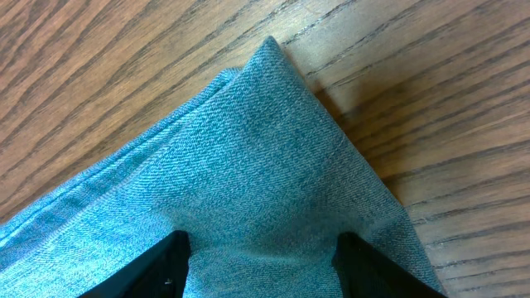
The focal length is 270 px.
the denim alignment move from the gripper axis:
Left: 0.6 cm; up: 2.4 cm.
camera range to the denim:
9.5 cm.
